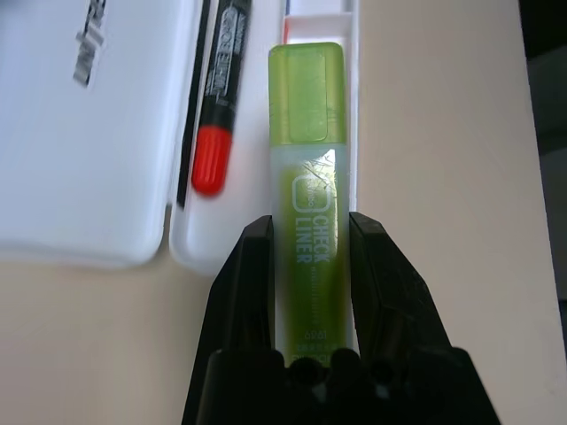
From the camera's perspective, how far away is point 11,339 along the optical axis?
0.17 m

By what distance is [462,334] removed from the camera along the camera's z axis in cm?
15.2

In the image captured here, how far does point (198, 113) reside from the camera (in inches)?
7.13

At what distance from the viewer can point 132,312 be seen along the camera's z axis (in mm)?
170

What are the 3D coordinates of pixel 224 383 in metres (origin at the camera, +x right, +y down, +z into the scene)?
(-0.010, 0.029, 0.060)

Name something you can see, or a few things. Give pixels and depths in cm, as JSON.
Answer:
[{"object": "lime-green highlighter", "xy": [307, 178], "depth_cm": 10.7}]

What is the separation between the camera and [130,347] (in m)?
0.17

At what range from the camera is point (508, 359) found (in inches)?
5.82

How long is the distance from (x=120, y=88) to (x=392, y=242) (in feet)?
0.46

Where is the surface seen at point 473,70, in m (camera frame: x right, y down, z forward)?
(0.099, -0.075, 0.181)

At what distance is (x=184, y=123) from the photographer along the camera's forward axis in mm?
178

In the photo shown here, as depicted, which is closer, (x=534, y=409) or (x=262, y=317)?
(x=262, y=317)

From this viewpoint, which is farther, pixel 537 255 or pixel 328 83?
pixel 537 255

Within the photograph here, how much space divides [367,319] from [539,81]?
1.206 ft

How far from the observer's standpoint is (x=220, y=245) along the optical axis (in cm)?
17.1

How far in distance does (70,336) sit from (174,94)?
0.435 ft

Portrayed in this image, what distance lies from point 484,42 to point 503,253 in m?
0.11

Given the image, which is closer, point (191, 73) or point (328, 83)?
point (328, 83)
